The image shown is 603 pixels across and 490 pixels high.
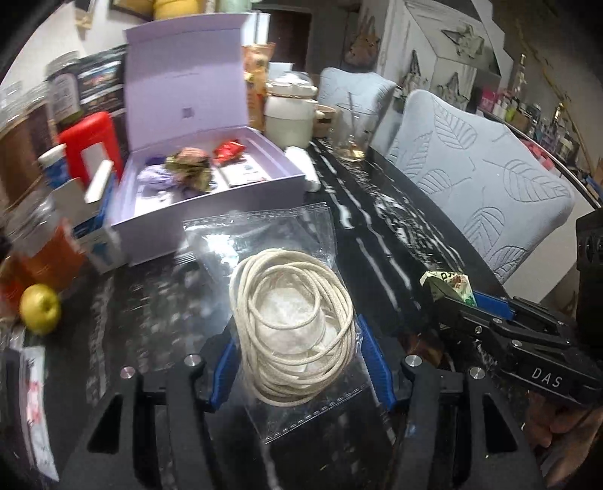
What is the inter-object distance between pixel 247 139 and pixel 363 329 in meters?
0.399

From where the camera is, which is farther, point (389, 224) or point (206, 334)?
point (389, 224)

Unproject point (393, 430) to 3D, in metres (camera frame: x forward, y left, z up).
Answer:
(0.132, -0.073, -0.137)

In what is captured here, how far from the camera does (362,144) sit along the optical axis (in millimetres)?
411

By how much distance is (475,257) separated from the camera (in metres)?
0.286

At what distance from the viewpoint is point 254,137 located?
359mm

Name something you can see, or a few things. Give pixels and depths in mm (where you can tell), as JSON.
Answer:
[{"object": "box", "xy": [211, 189]}, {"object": "jars", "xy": [23, 128]}, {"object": "table", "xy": [377, 241], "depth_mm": 278}]

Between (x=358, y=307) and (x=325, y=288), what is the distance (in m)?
0.105

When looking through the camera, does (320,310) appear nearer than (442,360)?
Yes

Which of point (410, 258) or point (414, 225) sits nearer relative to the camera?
point (410, 258)

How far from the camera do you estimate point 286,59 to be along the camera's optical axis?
2.710 metres

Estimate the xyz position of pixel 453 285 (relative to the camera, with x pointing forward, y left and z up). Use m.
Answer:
(0.144, -0.114, -0.022)

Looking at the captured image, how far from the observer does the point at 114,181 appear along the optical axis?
21.7cm

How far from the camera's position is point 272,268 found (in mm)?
115

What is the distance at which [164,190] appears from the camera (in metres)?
0.297

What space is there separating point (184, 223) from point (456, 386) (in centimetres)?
24.8

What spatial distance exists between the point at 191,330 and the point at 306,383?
0.125m

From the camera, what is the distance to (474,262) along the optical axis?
27.7 centimetres
